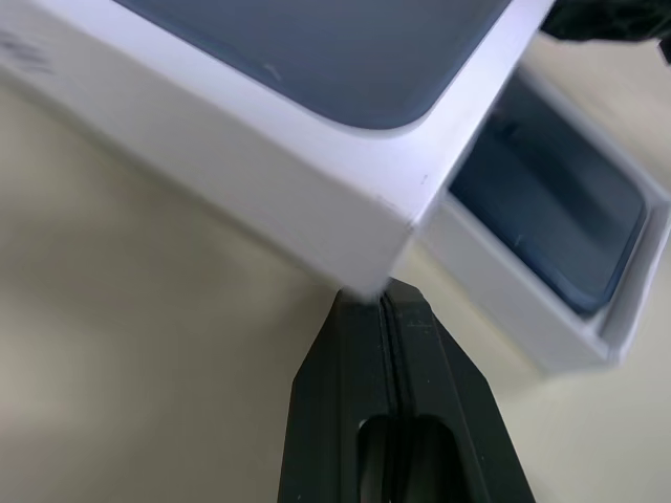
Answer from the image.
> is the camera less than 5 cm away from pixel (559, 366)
no
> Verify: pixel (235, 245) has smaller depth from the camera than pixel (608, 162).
yes
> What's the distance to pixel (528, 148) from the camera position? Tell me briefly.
Depth: 13.6 cm.
